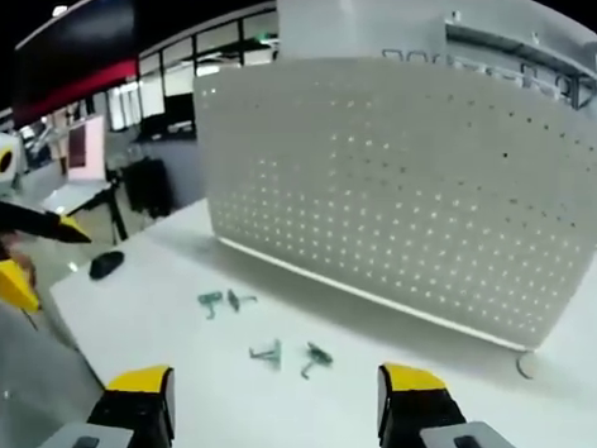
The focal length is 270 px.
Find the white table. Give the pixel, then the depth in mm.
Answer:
[244,424], 243 mm

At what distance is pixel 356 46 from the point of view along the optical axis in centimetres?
227.6

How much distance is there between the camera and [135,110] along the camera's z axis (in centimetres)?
432.4

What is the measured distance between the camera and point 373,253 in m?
0.40

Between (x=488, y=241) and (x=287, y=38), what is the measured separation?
9.490 feet

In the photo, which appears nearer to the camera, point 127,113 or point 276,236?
point 276,236

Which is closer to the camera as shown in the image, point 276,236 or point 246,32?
point 276,236

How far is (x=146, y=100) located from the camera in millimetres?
4433

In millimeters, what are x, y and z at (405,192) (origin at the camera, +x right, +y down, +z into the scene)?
(143, -43, 338)

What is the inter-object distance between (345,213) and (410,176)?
0.12 m

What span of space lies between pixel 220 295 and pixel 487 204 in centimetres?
43.2

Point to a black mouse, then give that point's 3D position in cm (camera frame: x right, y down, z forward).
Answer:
(106,265), at (-42.3, 8.5, 47.9)

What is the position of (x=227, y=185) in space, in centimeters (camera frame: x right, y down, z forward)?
(-14.0, -7.8, 51.5)

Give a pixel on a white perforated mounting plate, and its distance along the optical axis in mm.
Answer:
(410, 184), 330 mm

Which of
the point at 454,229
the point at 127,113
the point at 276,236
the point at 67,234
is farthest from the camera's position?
the point at 127,113

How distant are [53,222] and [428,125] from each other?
17.91 inches

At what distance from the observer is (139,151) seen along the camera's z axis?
8.139 feet

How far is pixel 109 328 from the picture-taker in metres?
0.35

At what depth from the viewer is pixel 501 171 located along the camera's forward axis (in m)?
0.25

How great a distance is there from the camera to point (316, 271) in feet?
1.58
